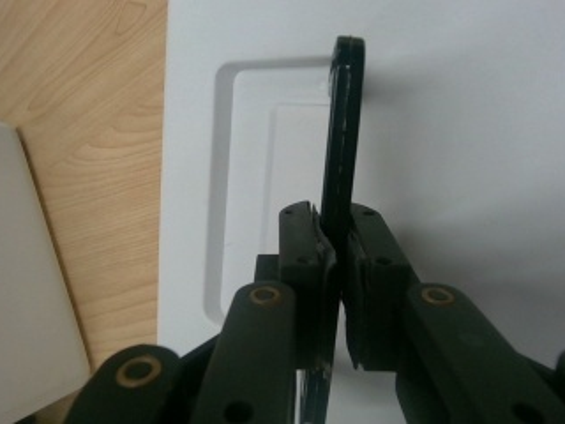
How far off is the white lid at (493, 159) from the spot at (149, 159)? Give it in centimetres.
18.5 cm
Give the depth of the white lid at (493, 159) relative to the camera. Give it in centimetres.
10.8 cm
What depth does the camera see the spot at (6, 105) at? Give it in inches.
12.8 in
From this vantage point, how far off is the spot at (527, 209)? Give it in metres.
0.106 m
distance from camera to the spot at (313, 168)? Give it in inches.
5.5 in
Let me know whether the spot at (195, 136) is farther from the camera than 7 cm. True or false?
True
